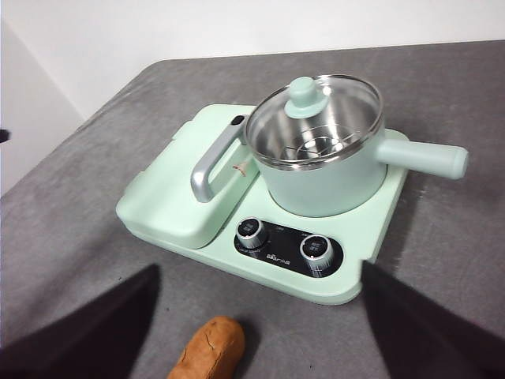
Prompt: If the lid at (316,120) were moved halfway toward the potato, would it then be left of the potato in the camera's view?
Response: No

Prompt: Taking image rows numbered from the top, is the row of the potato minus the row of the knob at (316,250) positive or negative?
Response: Positive

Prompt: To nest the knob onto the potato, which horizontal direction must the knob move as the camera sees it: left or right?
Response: Left

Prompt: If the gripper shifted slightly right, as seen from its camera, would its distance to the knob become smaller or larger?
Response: Smaller

